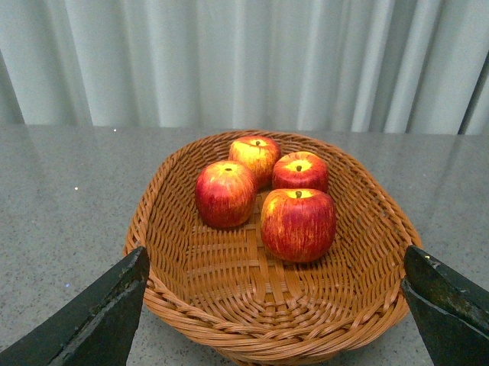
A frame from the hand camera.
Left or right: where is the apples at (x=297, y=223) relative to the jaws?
Right.

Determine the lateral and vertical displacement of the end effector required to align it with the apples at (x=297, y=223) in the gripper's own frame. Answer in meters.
0.04 m right, then 0.09 m down.

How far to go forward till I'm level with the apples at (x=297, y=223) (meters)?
0.13 m.

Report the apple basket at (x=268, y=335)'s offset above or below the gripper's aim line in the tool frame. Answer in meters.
0.08 m down.

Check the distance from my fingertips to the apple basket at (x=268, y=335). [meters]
0.09 m.

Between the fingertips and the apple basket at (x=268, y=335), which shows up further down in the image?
The apple basket at (x=268, y=335).

